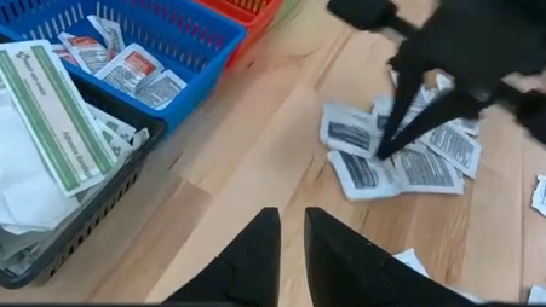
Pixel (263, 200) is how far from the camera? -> 27.2 cm.
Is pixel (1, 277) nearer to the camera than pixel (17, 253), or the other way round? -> Pixel (1, 277).
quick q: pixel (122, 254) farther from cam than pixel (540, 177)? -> No.
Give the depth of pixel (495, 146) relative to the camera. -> 37.6 cm.
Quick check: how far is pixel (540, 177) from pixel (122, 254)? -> 36.2 cm.
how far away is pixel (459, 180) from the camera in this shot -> 32.9 cm.
